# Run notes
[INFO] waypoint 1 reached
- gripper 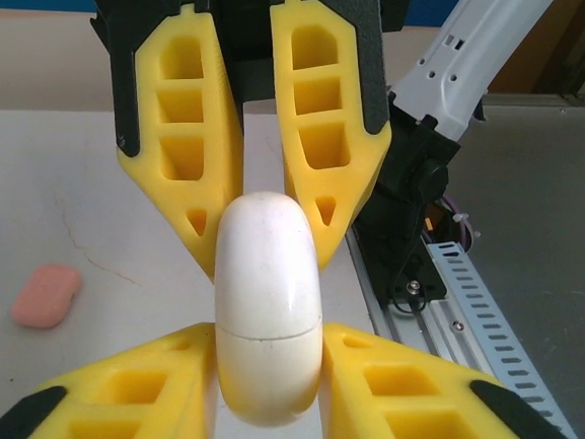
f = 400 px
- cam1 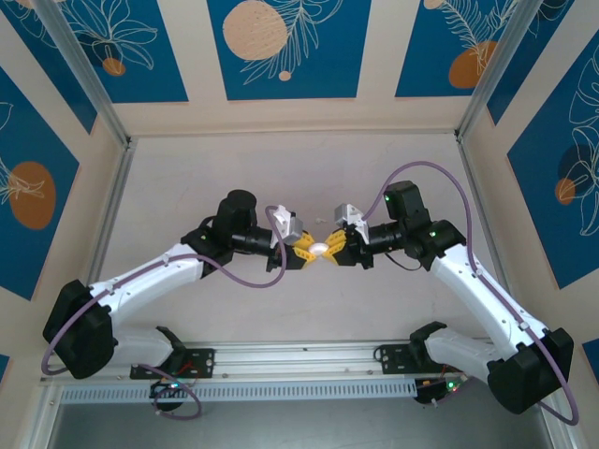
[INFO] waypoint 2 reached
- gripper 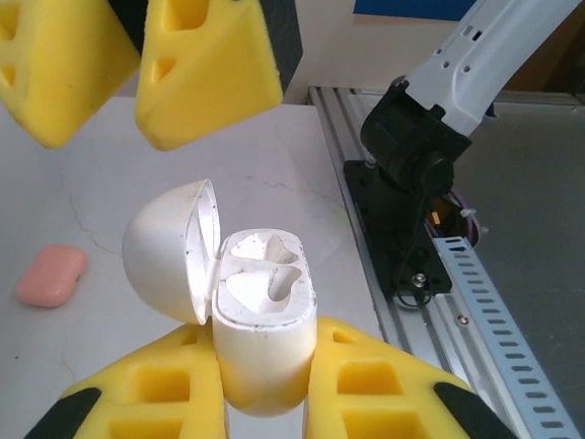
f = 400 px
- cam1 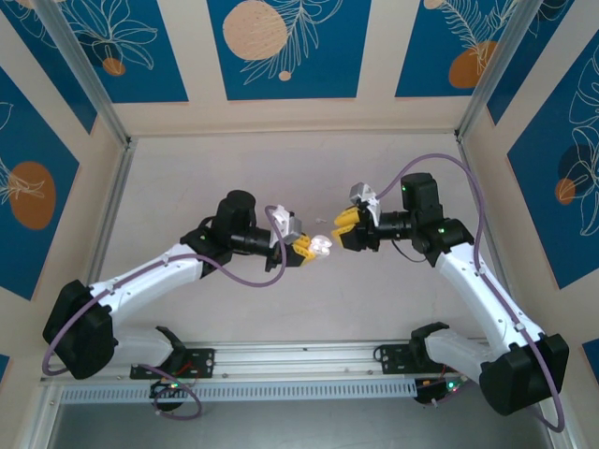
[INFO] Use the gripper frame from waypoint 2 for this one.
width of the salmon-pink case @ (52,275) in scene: 5 centimetres
